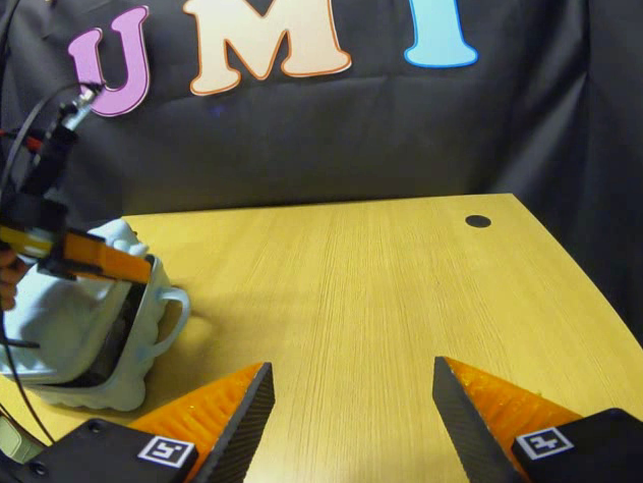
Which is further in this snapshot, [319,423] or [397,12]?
[397,12]

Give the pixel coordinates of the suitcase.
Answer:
(80, 330)

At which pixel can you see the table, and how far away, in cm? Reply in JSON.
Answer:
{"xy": [361, 311], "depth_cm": 49.4}

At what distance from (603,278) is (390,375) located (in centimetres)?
79.6

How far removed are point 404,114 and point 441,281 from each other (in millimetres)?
445

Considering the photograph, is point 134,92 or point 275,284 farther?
point 134,92

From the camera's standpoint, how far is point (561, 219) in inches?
30.99

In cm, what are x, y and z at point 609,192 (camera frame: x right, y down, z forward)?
(77.1, -14.2, 60.2)

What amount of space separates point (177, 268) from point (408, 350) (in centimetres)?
51.0

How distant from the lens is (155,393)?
1.227 feet

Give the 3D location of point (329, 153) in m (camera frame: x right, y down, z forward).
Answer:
(0.016, -0.242, 0.760)

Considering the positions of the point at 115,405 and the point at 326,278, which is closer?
the point at 115,405

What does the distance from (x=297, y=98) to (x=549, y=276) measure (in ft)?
2.249

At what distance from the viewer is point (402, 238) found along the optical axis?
0.659 m

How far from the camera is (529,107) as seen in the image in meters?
0.622

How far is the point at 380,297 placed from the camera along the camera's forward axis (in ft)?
1.701

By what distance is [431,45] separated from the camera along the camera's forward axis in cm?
57.9

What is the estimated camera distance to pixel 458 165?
2.463ft

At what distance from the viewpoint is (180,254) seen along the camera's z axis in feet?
2.327
